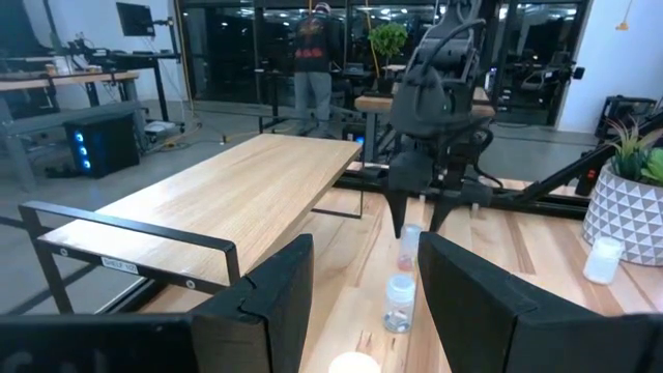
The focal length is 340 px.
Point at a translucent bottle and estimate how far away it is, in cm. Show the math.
Pixel: (401, 288)
Edges: (386, 302), (414, 305)
Apparent size = sqrt((414 - 386)^2 + (305 - 302)^2) = 28 px
Physical size: about 3.2 cm
Distance = focal length * physical size / apparent size = 340 * 3.2 / 28 = 38.9 cm
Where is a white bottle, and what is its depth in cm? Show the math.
Pixel: (602, 264)
Edges: (595, 282), (611, 238)
Apparent size = sqrt((611 - 595)^2 + (282 - 238)^2) = 47 px
Physical size: about 6.6 cm
Distance = focal length * physical size / apparent size = 340 * 6.6 / 47 = 47.7 cm
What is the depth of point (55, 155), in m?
3.20
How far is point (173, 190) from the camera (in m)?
0.39
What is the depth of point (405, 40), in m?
2.18
